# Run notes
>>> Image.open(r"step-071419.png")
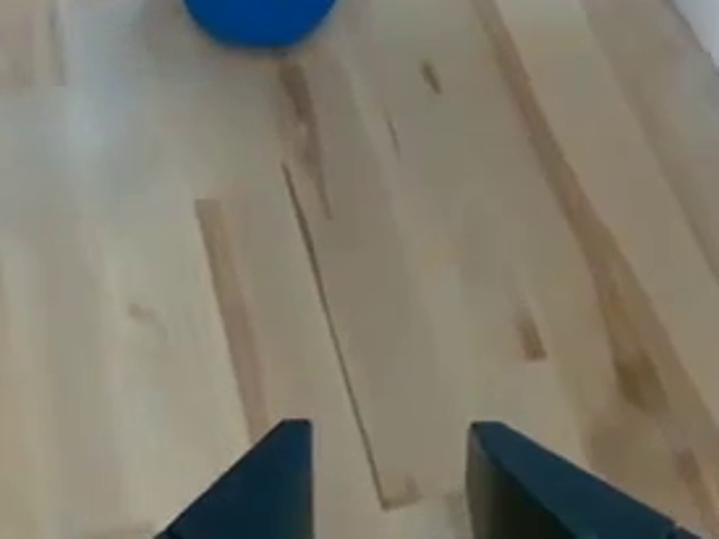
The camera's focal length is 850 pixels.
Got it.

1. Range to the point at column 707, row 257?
0.397 meters
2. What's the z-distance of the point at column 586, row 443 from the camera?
0.353 meters
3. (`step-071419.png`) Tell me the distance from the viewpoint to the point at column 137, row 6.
0.435 meters
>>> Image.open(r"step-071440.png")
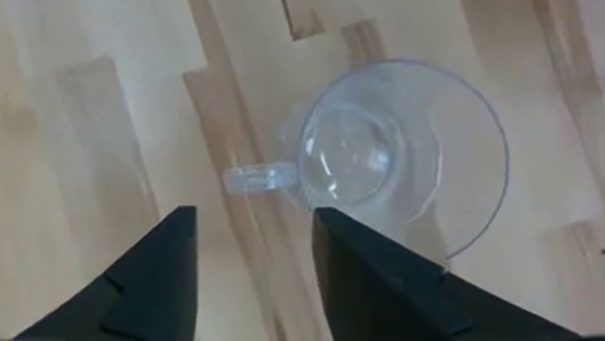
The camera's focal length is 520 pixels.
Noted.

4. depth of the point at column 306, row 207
0.261 meters
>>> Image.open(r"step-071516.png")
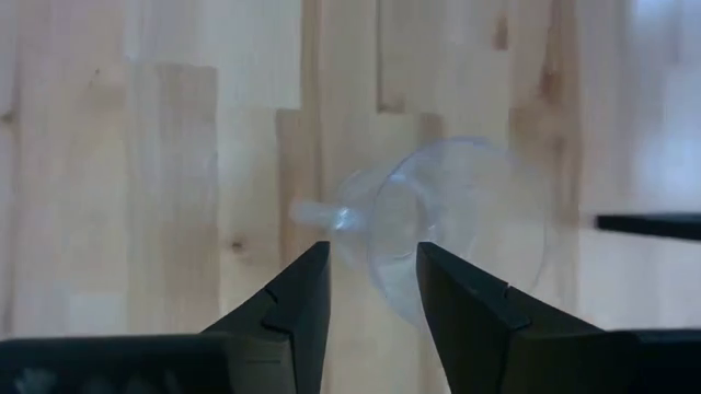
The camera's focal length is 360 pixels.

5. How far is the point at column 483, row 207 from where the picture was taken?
0.223 meters
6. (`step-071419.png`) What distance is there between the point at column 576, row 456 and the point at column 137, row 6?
0.304 meters
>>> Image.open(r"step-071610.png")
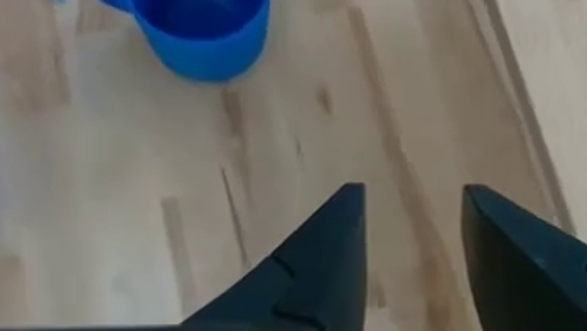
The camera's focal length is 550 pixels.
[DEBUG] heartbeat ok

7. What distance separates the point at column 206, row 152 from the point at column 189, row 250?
0.067 meters
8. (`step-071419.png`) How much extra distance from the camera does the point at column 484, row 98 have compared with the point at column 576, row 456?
0.077 meters
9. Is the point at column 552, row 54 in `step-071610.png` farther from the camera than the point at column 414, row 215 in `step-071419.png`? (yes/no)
no
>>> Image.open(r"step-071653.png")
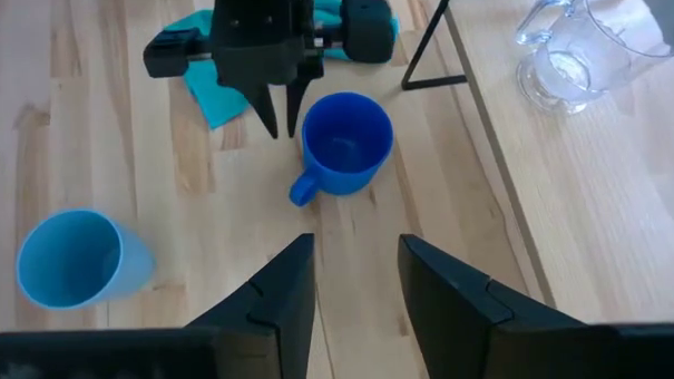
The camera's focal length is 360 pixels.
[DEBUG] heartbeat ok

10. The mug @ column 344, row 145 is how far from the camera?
0.430 meters
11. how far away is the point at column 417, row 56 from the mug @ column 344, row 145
0.128 meters
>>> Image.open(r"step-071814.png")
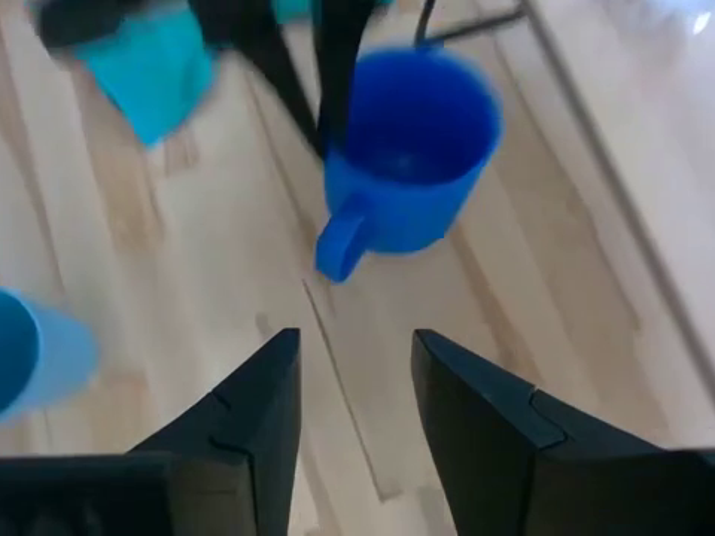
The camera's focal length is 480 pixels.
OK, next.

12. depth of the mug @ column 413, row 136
0.279 meters
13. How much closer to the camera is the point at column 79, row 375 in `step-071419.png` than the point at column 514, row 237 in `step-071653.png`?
0.075 meters
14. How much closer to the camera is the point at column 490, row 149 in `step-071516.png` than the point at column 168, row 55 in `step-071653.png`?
0.035 meters
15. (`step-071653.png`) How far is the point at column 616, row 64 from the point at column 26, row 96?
0.578 meters
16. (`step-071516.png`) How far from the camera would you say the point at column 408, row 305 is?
0.212 meters
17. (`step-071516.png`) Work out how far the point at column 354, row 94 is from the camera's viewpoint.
0.202 meters
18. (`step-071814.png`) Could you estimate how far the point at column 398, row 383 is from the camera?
0.361 meters
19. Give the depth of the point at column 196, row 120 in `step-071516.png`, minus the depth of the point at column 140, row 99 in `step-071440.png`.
-0.060 meters
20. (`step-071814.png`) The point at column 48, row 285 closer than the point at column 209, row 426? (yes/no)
no
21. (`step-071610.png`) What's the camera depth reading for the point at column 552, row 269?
0.069 meters
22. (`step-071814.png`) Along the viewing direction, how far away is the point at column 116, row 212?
0.368 meters
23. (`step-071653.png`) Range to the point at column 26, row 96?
0.415 meters
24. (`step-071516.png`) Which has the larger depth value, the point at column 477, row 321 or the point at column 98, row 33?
the point at column 98, row 33
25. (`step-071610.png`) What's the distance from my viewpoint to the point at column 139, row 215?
0.391 meters
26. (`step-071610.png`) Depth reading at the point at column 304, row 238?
0.080 meters
